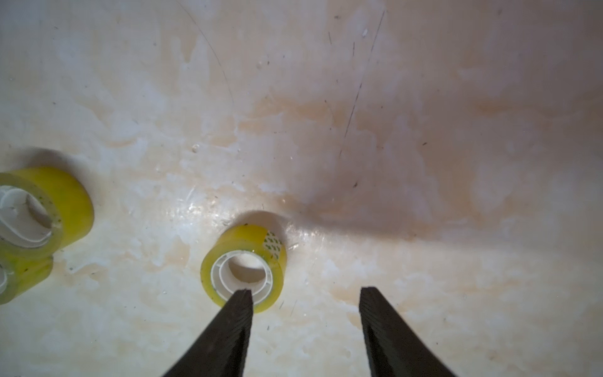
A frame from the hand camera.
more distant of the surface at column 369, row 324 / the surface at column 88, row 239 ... The surface at column 88, row 239.
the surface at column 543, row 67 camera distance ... 4.4 in.
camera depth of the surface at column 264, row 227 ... 5.3 in.
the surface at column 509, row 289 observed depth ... 5.7 in.
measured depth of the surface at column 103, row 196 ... 5.1 in.
